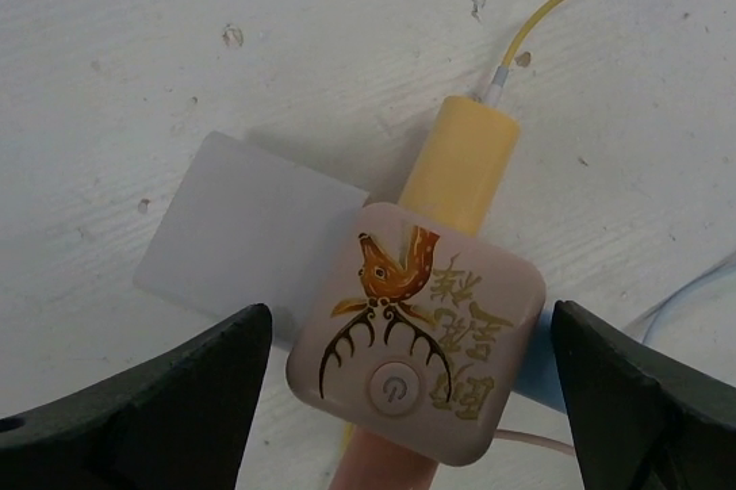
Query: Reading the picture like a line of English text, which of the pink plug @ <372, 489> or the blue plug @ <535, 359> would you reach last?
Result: the blue plug
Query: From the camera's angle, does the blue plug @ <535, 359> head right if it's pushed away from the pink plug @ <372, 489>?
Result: yes
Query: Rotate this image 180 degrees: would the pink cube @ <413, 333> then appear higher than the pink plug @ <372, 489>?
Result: no
